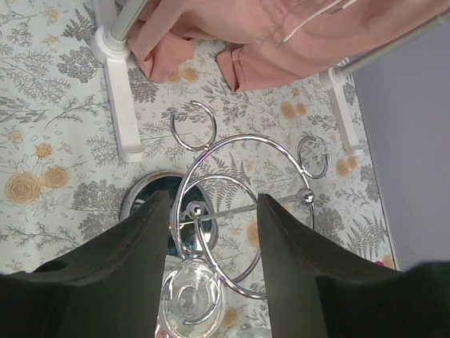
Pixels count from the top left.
Input: Looking at the image, how far left or right of the fingertips is the orange cloth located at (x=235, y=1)? A rough figure will do.
Output: right: 2 cm
Input: How much reach is still needed along the approach axis to get level with the orange cloth? A rough figure will do.
Output: 34 cm
